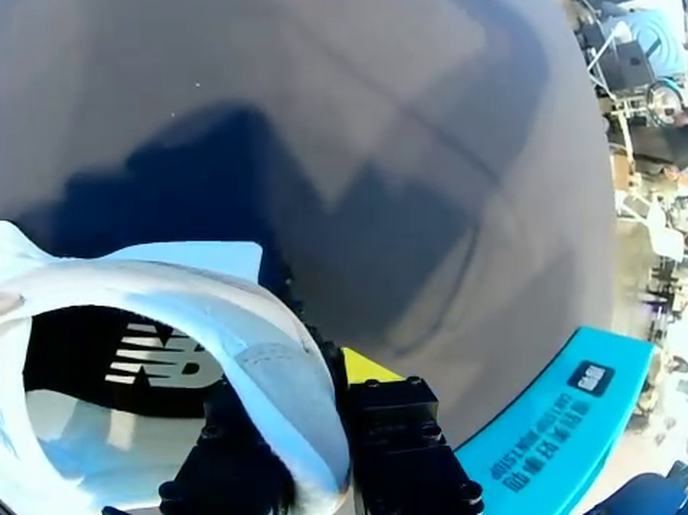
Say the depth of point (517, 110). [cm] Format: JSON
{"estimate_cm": 24.3}
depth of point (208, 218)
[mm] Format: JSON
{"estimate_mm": 147}
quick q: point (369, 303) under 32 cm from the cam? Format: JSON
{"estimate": true}
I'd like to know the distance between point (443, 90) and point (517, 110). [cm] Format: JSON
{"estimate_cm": 10.7}
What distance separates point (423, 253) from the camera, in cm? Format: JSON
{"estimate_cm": 20.6}
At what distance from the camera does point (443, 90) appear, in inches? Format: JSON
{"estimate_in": 7.9}
